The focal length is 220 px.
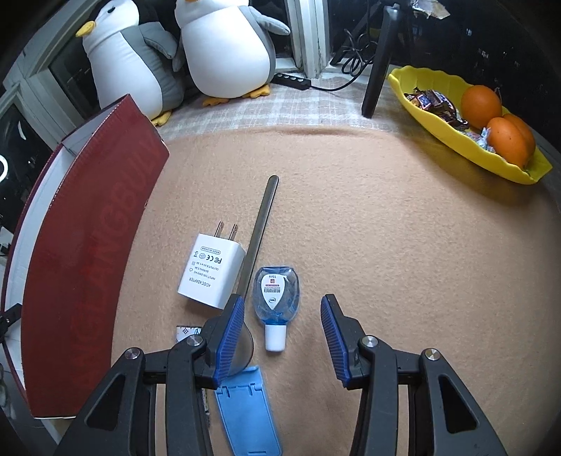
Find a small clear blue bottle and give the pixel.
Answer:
(276, 293)

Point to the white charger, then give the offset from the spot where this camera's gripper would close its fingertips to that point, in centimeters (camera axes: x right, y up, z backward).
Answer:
[210,270], offset (-4.9, 1.9, -1.0)

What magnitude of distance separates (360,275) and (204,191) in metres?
0.157

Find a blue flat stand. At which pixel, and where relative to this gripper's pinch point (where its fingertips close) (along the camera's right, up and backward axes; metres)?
(245,410), offset (-0.026, -0.078, 0.015)

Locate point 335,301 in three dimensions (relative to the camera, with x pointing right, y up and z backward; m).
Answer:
(0.028, -0.031, -0.109)

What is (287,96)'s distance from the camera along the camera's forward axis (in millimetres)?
252

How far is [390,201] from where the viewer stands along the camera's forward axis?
0.544 feet

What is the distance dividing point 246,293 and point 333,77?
1.108ft

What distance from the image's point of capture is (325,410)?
112 millimetres

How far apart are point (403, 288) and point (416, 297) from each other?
1.4 cm

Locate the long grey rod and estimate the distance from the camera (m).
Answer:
(259, 239), 0.167 m

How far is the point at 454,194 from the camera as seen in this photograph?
0.160m

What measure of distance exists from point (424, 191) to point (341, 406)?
0.191 meters

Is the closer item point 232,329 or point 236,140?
point 232,329

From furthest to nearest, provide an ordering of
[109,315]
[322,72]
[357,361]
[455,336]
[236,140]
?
[322,72] > [236,140] > [109,315] > [455,336] > [357,361]

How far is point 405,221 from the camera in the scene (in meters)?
0.157

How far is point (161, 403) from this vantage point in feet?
0.401

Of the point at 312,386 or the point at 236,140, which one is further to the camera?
the point at 236,140

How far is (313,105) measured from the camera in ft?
0.770

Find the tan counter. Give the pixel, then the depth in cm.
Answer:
[368,228], 15.9 cm

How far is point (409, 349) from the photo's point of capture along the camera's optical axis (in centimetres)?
12.0

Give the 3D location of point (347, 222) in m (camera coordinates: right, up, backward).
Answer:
(0.051, 0.016, -0.164)
